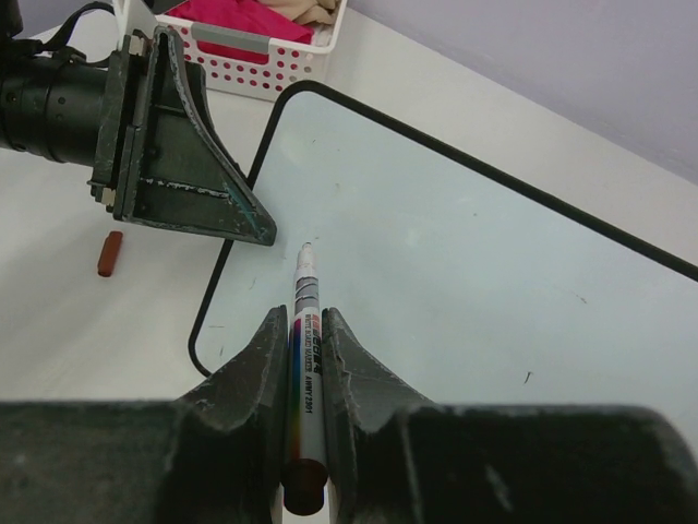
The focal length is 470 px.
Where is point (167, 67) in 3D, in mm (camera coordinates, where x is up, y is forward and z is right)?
(102, 238, -95)

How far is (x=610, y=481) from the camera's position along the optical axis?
0.107 feet

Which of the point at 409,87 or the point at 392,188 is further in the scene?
the point at 409,87

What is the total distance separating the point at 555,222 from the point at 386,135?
9.3 centimetres

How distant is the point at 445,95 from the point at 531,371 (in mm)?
446

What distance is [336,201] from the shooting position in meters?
0.27

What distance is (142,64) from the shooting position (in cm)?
23.7

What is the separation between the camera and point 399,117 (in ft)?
1.86

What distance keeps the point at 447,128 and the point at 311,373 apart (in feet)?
1.69

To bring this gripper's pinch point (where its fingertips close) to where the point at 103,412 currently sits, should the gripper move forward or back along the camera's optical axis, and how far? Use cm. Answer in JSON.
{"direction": "back", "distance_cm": 11.6}

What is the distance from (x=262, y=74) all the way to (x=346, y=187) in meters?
0.30

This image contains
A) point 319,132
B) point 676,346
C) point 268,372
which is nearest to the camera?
point 268,372

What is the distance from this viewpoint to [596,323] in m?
0.23

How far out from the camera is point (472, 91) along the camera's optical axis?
619mm

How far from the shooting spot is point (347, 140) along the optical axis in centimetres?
25.8

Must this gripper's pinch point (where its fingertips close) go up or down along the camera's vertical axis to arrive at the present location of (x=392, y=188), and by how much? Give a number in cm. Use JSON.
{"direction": "up", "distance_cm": 5.7}

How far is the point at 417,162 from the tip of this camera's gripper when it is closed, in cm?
13.1

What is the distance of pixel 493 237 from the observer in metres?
0.24

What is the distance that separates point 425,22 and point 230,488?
2.341 feet

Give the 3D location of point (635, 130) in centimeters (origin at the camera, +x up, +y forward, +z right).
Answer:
(16.0, 59.8, 34.6)

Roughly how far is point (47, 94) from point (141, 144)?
0.181 feet

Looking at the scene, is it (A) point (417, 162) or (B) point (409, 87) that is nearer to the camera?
(A) point (417, 162)

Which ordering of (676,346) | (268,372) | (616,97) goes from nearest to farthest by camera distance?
1. (268,372)
2. (676,346)
3. (616,97)

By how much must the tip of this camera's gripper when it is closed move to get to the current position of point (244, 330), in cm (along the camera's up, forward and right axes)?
(-2.9, 16.5, -5.7)

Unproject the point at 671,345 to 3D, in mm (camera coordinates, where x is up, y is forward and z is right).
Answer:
(-38, 224, 145)

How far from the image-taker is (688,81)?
1.771 ft

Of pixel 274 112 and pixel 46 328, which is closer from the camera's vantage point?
pixel 274 112
